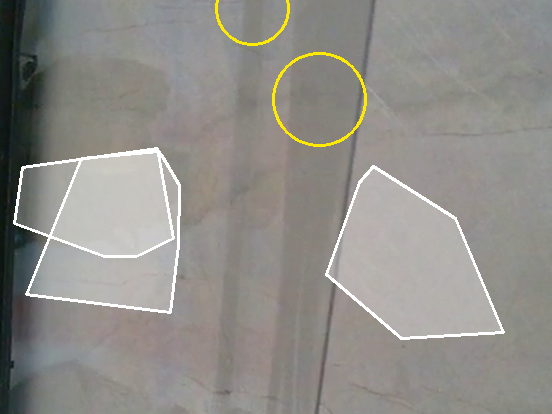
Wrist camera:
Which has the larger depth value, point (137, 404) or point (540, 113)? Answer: point (137, 404)
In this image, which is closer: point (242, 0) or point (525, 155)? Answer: point (525, 155)
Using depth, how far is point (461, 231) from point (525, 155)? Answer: 32 millimetres
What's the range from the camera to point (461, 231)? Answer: 202 millimetres
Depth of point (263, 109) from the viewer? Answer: 240 millimetres
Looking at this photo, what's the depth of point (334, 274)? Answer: 225 millimetres
